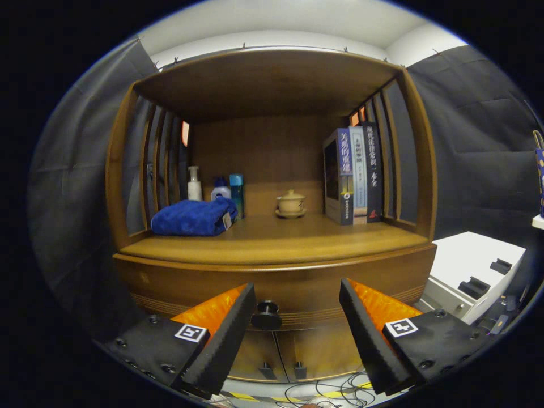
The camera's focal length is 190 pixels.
Measured in 3D, the distance from the countertop @ (273,243) to the surface at (378,234) is 7.6 inches.
Measured in 3D, the distance from the surface at (267,206) to the surface at (396,274) is 17.6 inches.
The distance from the camera to the countertop @ (273,243) is 11.9 inches.
Of the surface at (390,179) and the surface at (281,297), the more remote from the camera is the surface at (390,179).
Along the camera's viewing axis, the surface at (288,272) is 8.7 inches out.
Along the viewing axis, the surface at (267,206) lies beyond the surface at (378,234) by 11.8 inches.
Of the surface at (372,202) and the surface at (396,274), the one nearer the lens is the surface at (396,274).
